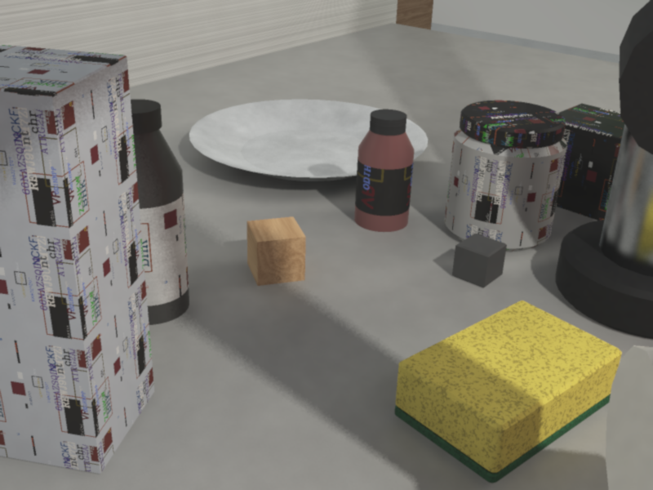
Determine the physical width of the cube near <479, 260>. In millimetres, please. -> 40 mm
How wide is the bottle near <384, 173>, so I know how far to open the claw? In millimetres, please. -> 46 mm
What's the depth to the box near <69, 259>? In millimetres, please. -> 344 mm
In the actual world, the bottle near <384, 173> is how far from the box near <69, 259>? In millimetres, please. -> 344 mm
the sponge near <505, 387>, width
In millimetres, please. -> 79 mm
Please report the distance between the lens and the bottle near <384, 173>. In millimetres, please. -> 641 mm
